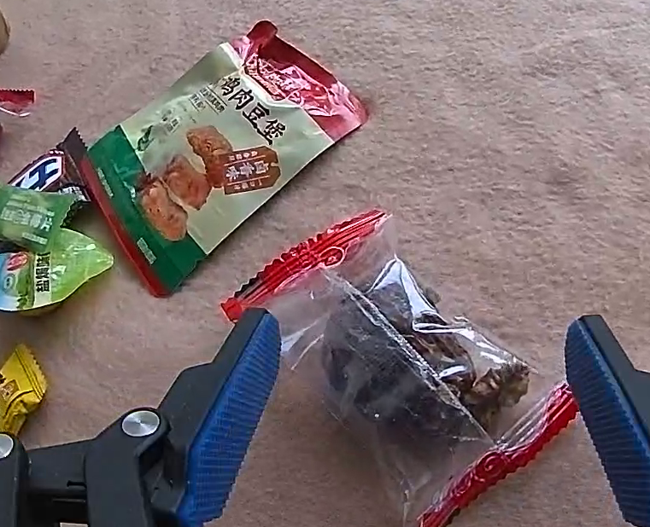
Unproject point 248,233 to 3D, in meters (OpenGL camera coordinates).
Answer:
(-0.026, 0.010, -0.175)

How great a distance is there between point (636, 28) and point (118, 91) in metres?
0.23

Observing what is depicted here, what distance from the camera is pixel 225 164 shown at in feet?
0.58

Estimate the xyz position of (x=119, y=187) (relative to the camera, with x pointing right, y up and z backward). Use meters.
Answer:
(-0.079, 0.026, -0.188)

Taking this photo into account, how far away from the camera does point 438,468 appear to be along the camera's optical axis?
0.394ft

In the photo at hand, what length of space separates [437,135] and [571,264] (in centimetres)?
6.4

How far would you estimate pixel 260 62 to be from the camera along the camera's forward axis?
18.9 cm

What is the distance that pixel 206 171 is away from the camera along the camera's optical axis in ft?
0.58

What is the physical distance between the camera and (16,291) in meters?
0.16

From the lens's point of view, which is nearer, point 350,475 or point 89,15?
point 350,475

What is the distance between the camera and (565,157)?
0.16m

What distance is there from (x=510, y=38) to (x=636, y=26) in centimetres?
5.6

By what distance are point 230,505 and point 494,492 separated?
0.236 ft

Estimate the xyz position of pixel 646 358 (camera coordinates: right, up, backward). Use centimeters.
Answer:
(8.8, -3.0, -12.6)

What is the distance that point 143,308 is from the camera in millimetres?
172

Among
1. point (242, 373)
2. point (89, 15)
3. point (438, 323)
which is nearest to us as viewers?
point (242, 373)

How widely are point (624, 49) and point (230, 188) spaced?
0.520 ft

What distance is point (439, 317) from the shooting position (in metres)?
0.12

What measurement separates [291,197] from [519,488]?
0.12 m

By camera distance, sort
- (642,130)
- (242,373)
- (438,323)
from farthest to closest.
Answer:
(642,130), (438,323), (242,373)

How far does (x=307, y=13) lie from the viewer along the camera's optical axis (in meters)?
0.21

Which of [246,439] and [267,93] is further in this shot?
[267,93]

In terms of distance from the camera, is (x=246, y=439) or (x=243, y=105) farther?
(x=243, y=105)
